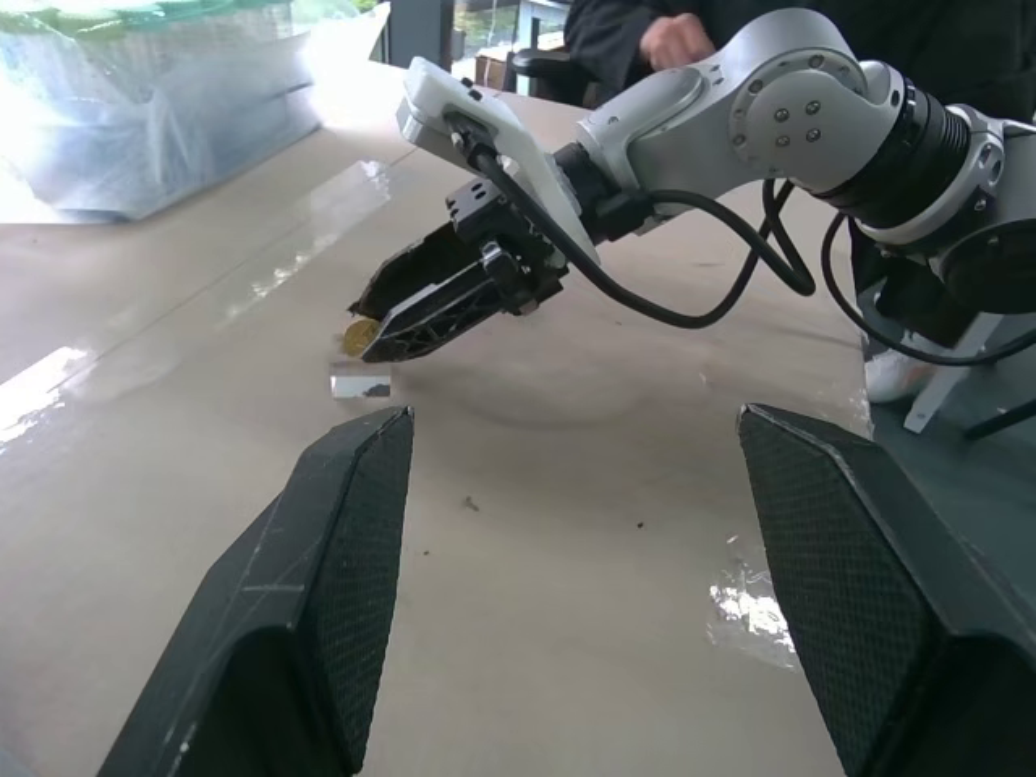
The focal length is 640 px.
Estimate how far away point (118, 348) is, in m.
0.321
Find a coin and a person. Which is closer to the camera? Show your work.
Coin: pixel (360, 335), depth: about 29.5 cm
Person: pixel (649, 31), depth: about 83.1 cm
Compare the depths: 29.5 < 83.1
Closer: coin
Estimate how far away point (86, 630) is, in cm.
20.9
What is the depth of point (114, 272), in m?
0.377
